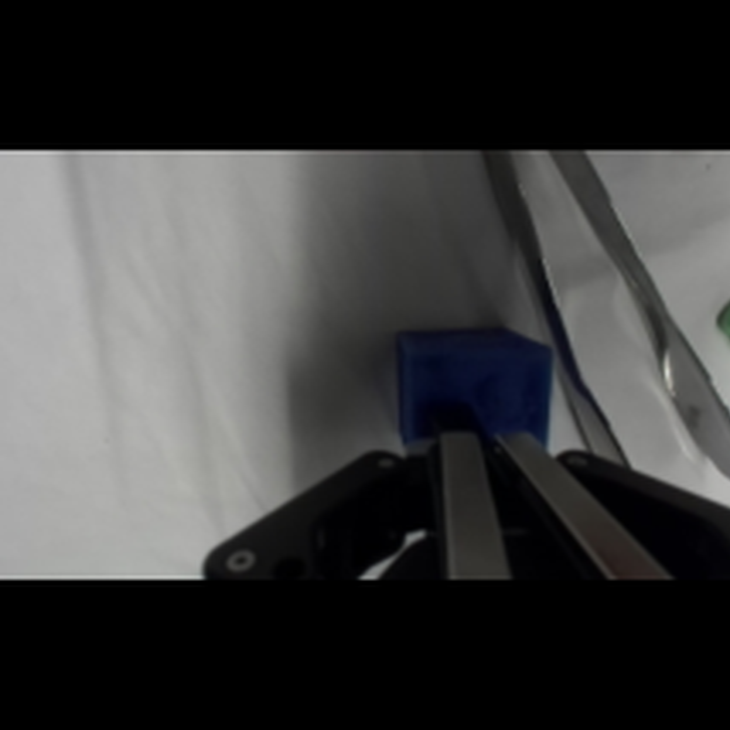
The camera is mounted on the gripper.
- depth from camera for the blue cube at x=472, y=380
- 0.163 m
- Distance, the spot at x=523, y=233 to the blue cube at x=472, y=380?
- 0.084 m
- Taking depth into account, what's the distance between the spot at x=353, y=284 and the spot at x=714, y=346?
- 0.189 m
